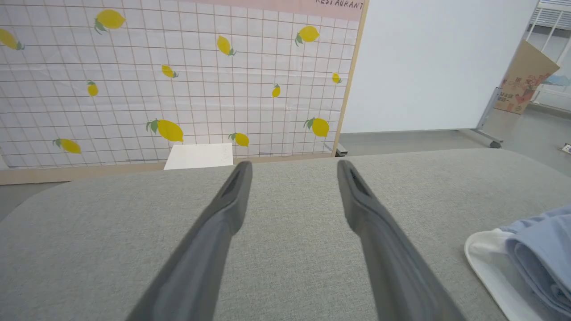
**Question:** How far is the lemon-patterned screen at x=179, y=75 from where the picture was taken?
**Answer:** about 68.4 cm

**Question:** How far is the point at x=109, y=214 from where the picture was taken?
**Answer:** about 26.1 cm

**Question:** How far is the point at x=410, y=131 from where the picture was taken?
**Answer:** about 127.9 cm

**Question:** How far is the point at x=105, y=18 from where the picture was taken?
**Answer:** about 56.7 cm

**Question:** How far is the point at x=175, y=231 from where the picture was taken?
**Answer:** about 24.6 cm

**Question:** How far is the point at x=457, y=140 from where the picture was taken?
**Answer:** about 137.2 cm

